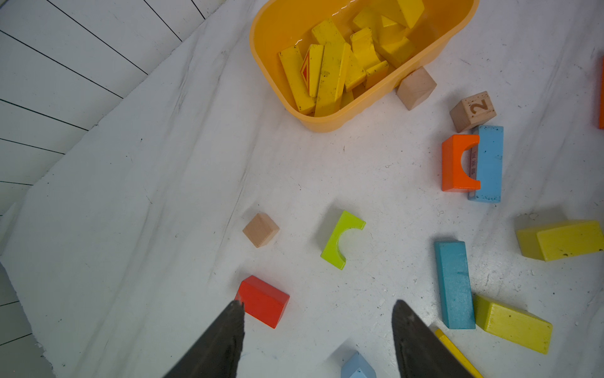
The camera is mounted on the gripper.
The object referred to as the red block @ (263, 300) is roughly 6.0 centimeters long.
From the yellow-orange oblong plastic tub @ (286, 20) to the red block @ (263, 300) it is 33.4 centimeters.
